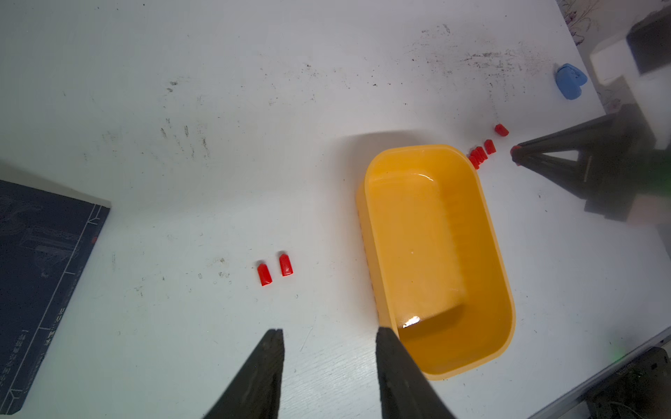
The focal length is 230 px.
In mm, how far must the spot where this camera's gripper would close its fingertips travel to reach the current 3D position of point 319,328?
216

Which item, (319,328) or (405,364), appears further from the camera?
(319,328)

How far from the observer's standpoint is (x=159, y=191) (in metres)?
0.277

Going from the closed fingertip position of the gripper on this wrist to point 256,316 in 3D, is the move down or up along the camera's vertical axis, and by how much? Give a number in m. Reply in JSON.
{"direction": "down", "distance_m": 0.071}

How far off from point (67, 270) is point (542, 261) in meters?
0.643

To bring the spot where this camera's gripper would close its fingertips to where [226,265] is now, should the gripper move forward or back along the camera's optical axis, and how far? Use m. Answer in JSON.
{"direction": "forward", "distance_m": 0.184}

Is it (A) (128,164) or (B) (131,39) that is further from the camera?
(B) (131,39)

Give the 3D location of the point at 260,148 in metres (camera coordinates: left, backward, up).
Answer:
(0.095, -0.317, 0.074)

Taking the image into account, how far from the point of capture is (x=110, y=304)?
0.245 metres

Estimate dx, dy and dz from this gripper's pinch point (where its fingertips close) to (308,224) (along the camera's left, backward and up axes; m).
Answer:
(0.032, -0.217, 0.028)

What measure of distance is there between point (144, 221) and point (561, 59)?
2.727 ft

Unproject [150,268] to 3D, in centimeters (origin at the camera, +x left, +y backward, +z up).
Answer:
(20.1, -26.0, -6.4)

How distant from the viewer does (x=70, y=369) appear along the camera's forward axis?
0.228 meters

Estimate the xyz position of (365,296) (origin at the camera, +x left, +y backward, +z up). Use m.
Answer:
(-0.044, -0.311, -0.111)

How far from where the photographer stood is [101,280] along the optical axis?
0.812 ft

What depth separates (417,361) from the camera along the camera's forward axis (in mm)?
276

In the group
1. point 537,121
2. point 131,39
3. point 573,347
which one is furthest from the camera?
point 537,121

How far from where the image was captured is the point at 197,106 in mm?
307

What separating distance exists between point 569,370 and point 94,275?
0.657 meters

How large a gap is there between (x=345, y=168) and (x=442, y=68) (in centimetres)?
27.1

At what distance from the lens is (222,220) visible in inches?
11.33

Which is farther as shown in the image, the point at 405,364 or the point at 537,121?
the point at 537,121

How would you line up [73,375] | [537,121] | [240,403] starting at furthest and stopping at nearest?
[537,121]
[73,375]
[240,403]

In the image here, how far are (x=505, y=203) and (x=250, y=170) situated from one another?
41.5cm

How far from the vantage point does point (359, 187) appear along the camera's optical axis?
315mm

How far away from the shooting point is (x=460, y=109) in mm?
418

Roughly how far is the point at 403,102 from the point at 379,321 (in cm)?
31.9
